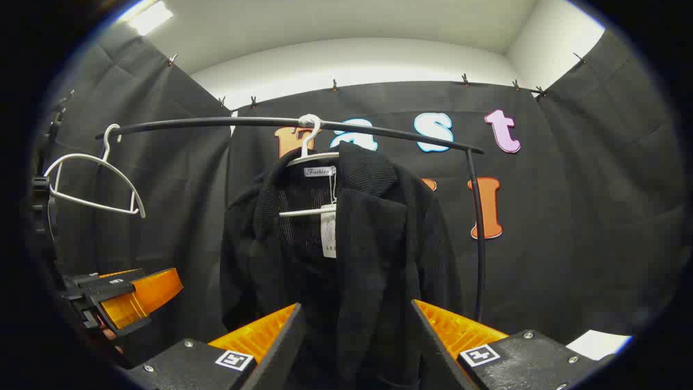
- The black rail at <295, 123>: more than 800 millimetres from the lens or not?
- no
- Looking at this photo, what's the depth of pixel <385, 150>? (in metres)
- around 1.122 metres
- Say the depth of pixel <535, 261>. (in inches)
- around 29.7 inches
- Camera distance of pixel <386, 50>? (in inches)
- around 52.6 inches
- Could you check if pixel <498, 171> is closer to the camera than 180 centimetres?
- yes
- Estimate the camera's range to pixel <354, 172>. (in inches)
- around 12.2 inches
